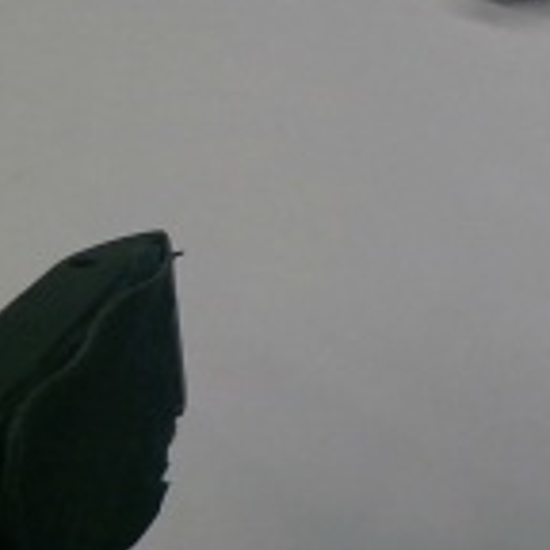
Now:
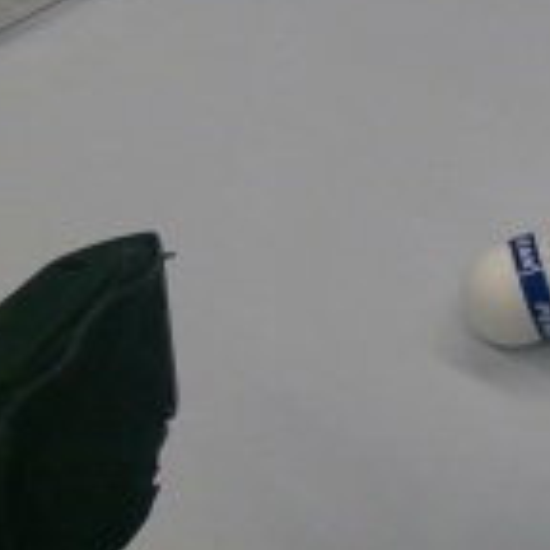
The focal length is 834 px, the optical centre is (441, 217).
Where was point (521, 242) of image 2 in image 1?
out of view
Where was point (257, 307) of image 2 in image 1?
out of view
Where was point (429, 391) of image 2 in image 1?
[445, 35]
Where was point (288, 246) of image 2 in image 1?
out of view
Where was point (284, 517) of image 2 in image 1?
[333, 112]
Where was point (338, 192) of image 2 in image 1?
out of view
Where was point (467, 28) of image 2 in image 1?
out of view
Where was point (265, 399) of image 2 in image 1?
[311, 48]
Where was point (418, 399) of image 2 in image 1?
[436, 40]
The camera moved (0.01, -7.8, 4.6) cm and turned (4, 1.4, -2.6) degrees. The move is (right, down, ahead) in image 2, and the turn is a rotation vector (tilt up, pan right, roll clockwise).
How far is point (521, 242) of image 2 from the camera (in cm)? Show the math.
In image 1: out of view, so can't triangulate
Depth by eye ≈ 19.9 cm
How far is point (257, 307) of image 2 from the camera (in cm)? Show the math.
In image 1: out of view, so can't triangulate
Depth by eye ≈ 22.1 cm
